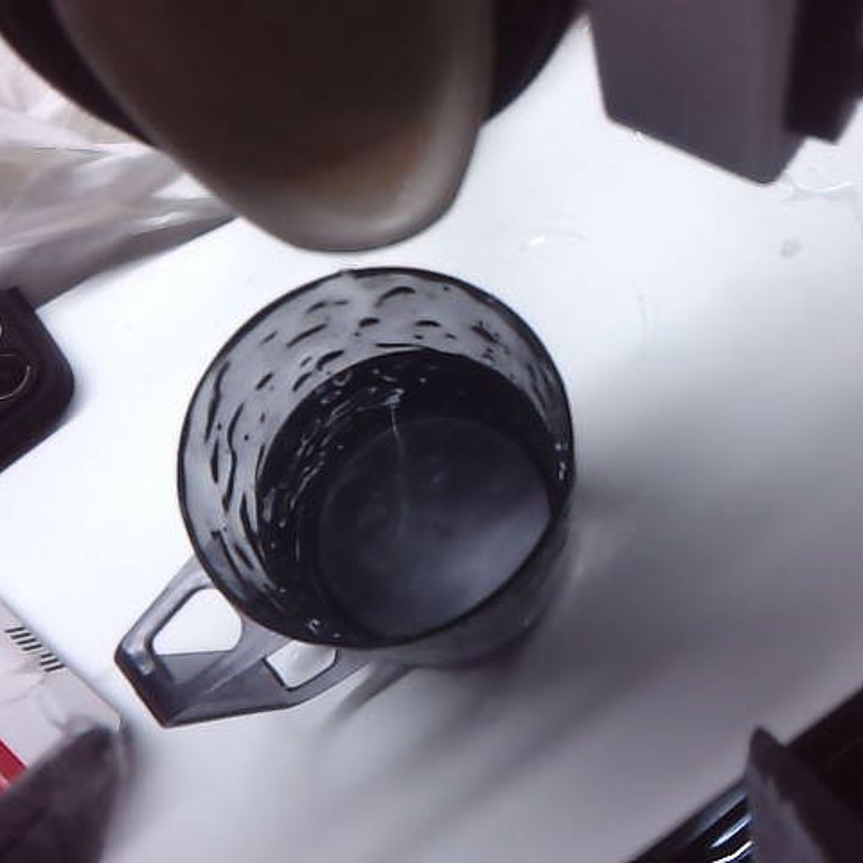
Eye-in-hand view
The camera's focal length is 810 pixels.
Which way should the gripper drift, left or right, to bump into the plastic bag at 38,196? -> left
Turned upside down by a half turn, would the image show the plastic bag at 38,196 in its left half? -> no
